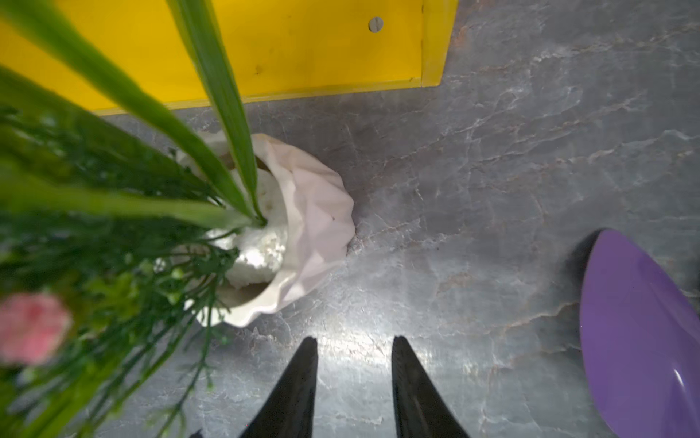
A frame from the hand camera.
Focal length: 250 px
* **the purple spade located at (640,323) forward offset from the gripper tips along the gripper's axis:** 3 centimeters
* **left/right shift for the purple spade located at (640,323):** right: 15 centimeters
